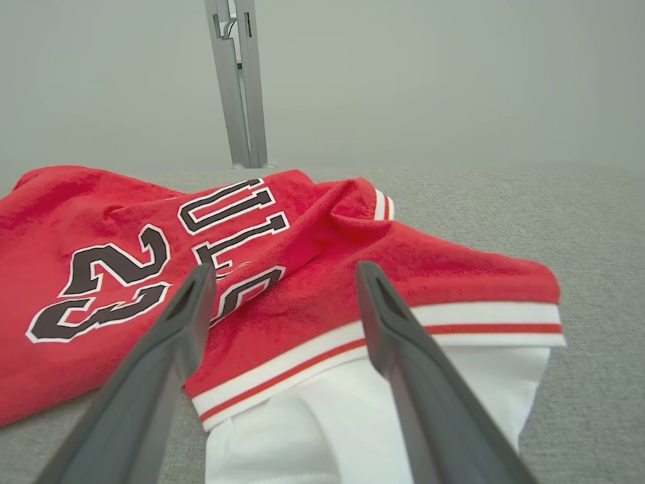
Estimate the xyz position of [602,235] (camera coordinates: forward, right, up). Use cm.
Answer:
(30.0, 21.8, 0.5)

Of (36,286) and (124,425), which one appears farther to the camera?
(36,286)

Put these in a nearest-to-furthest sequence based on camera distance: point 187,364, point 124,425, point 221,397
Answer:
point 124,425
point 187,364
point 221,397

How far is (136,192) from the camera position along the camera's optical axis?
28.1 cm

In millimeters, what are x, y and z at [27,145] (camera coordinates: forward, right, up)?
(663, -631, 210)

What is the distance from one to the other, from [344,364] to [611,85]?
2.463 feet

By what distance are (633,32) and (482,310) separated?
0.73 meters

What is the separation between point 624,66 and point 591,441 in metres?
0.70

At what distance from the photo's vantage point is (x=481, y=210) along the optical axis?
0.33 metres

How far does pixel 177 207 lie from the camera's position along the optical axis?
8.95 inches

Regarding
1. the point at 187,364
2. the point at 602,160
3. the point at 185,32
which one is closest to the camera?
the point at 187,364

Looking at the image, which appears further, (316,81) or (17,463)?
(316,81)

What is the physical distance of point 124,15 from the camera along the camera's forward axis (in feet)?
1.78

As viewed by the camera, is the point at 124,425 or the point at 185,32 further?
the point at 185,32

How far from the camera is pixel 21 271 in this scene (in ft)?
0.73

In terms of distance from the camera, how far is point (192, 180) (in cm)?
37.4

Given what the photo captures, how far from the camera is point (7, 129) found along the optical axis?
0.64 meters

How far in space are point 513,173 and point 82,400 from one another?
1.404 feet

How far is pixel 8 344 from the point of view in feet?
0.56

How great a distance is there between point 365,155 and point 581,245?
1.522 feet

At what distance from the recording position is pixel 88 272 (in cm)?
22.2

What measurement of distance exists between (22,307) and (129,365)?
19.5cm

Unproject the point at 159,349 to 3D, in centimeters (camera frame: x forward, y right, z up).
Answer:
(7.3, -3.6, -2.4)
